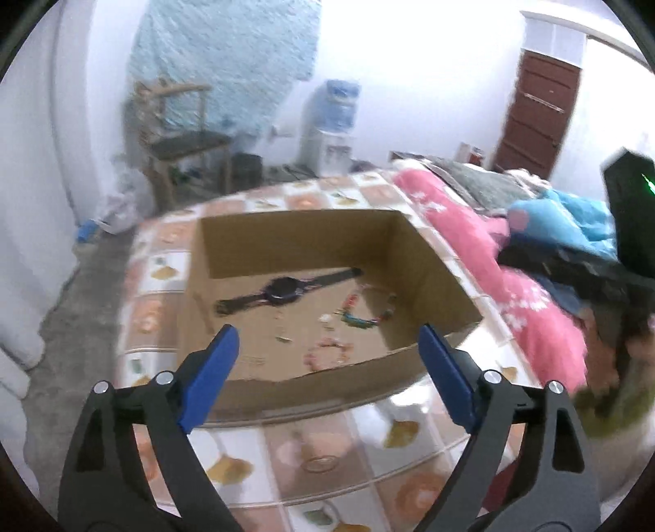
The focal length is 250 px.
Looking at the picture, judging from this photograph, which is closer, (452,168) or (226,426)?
(226,426)

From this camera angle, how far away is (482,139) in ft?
7.30

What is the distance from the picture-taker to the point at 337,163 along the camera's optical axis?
180.0 centimetres

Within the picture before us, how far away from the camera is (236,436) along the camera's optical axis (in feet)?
0.69

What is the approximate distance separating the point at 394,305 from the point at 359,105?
72.34 inches

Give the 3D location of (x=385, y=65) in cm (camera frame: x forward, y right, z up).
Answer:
(148.6, 43.0, 153.0)

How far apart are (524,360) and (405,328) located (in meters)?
0.24

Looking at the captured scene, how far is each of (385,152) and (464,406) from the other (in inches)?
89.38

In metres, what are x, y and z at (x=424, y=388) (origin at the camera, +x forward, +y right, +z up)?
(0.286, 0.124, -0.166)

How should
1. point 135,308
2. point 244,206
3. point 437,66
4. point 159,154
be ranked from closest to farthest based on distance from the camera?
1. point 135,308
2. point 244,206
3. point 159,154
4. point 437,66

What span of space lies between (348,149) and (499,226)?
4.558 ft

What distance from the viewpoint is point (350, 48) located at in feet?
4.40

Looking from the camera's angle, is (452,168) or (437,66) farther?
(437,66)

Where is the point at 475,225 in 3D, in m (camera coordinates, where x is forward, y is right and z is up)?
(0.563, 0.372, 0.093)

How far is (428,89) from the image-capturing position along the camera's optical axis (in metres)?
1.70

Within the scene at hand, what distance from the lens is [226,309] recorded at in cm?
33.0

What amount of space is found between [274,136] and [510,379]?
1.95m

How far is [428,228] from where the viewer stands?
0.54 meters

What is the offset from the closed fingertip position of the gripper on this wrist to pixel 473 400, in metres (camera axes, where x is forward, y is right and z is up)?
(-0.067, 0.047, -0.010)

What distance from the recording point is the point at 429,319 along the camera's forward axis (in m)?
0.33

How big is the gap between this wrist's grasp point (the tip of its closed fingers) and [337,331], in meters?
0.22

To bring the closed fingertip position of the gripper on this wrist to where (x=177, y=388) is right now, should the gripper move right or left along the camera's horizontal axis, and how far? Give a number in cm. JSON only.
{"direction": "left", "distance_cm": 5.1}

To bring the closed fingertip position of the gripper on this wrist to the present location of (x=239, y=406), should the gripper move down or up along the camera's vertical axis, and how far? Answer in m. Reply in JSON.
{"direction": "down", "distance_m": 0.112}

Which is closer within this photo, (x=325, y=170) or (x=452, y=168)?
(x=452, y=168)

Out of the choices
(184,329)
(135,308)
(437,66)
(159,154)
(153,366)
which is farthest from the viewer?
(437,66)

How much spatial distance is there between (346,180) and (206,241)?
0.47 meters

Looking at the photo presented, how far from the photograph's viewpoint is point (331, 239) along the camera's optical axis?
0.39 metres
